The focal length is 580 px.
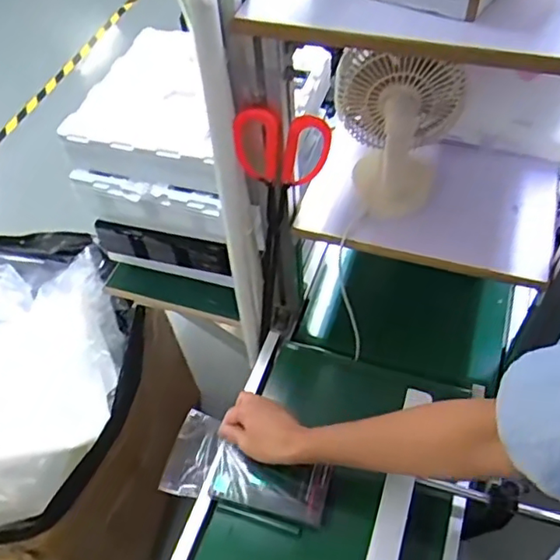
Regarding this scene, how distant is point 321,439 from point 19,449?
1.893ft

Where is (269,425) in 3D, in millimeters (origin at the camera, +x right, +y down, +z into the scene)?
(-12, 160, 637)

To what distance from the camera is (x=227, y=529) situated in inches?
25.78

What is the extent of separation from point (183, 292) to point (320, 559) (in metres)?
0.51

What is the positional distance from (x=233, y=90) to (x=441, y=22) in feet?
0.66

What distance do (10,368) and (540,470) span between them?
89.9 cm

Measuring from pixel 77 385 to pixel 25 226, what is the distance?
1453 millimetres

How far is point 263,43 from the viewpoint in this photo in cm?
53.2

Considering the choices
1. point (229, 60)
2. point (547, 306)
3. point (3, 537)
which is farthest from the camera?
point (3, 537)

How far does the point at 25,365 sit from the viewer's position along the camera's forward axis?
41.17 inches

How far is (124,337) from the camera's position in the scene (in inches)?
44.56

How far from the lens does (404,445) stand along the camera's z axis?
1.856 feet

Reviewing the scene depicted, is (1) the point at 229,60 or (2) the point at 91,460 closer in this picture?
(1) the point at 229,60

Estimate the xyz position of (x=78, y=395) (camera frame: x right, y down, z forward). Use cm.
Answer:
(-35.8, 20.5, 102.8)

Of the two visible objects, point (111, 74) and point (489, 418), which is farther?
point (111, 74)

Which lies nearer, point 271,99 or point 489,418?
point 489,418

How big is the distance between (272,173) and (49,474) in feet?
2.15

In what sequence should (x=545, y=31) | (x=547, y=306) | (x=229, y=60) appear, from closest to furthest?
1. (x=545, y=31)
2. (x=229, y=60)
3. (x=547, y=306)

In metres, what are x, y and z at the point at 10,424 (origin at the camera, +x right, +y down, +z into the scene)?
(-0.446, 0.239, 0.960)

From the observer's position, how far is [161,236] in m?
0.89

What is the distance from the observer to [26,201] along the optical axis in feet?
7.55

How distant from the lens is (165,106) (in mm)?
822

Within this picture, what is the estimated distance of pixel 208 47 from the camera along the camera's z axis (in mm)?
520
